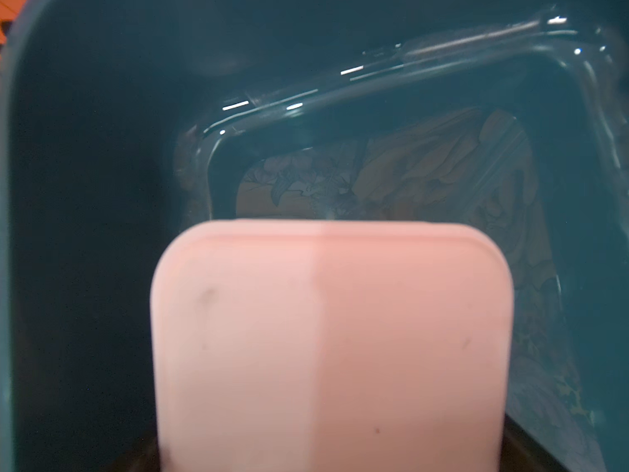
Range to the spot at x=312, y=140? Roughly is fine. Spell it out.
Six inches
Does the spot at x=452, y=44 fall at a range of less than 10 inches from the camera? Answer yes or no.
Yes
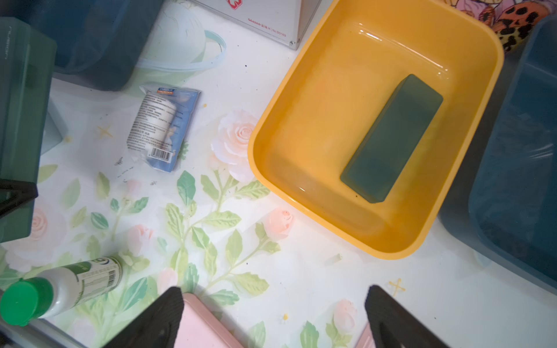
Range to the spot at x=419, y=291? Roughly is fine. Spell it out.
Twelve inches
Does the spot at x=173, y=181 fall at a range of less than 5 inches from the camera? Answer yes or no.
No
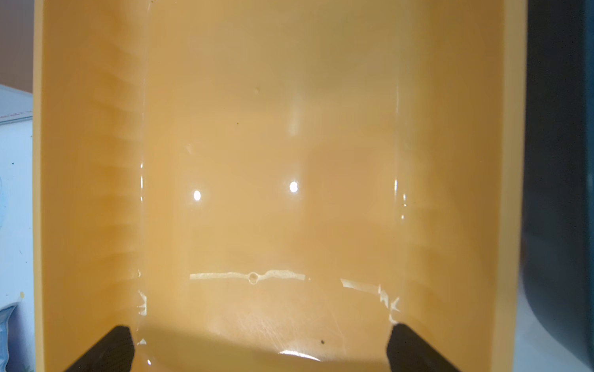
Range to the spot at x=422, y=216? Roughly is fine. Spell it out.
Seven inches
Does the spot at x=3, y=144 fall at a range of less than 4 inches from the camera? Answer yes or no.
No
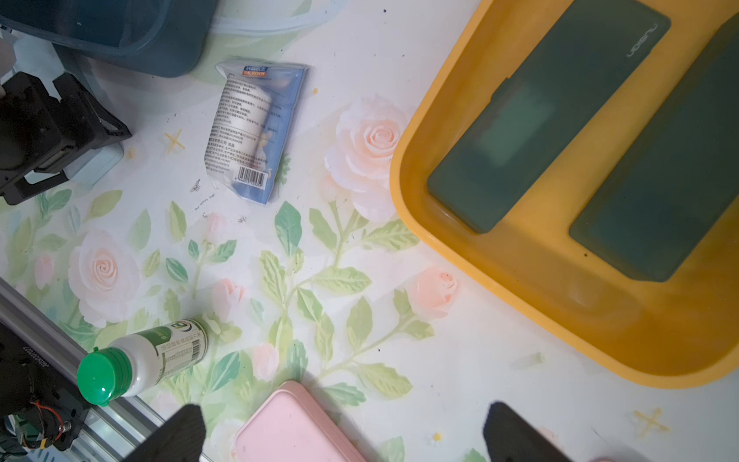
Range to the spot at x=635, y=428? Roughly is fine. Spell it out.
Ten inches
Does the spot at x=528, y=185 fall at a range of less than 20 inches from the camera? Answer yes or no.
Yes
